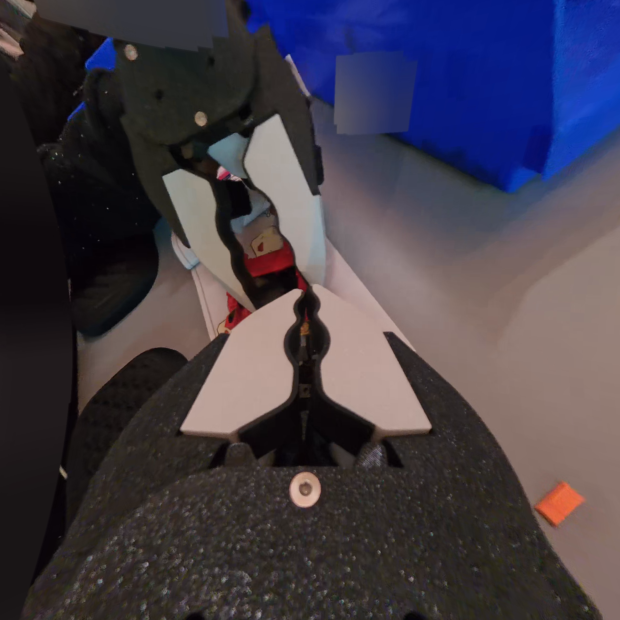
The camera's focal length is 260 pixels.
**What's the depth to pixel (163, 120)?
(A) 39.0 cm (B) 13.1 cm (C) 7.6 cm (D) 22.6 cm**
(B) 13.1 cm

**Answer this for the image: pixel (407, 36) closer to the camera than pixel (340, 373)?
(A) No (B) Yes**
(A) No

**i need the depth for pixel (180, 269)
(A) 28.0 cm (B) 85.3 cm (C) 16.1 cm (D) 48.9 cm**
(A) 28.0 cm

